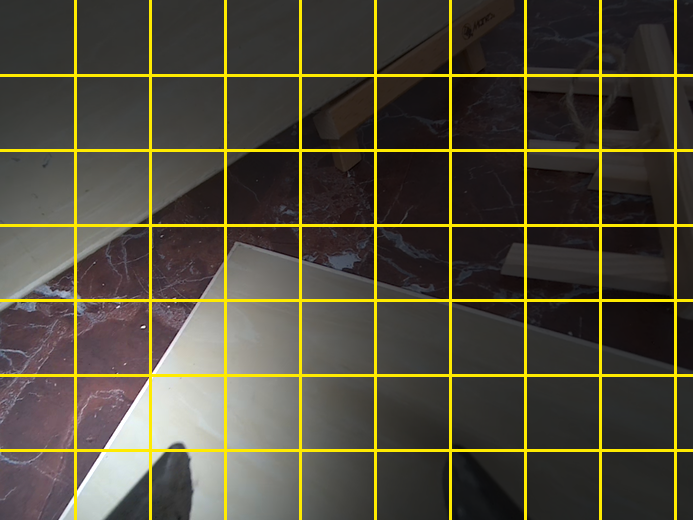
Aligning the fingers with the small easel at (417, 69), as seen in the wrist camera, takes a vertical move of 8.0 centimetres up.
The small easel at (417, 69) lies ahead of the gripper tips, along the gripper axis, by 23.1 centimetres.
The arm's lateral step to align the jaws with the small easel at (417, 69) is 7.4 centimetres to the right.
